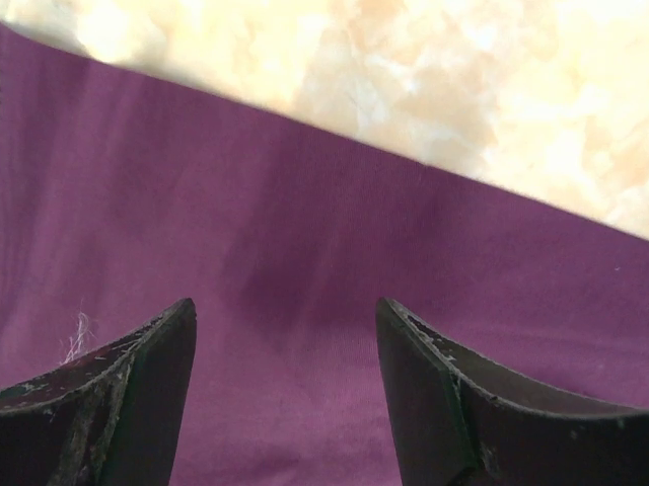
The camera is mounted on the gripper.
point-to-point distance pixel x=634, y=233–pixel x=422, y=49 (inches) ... 3.9
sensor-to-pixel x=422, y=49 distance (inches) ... 5.8
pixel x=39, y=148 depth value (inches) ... 6.0
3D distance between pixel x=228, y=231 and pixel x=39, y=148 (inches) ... 3.0
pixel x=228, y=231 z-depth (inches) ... 6.3
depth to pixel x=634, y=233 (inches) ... 6.3
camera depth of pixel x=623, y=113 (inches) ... 6.0
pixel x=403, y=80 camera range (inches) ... 5.9
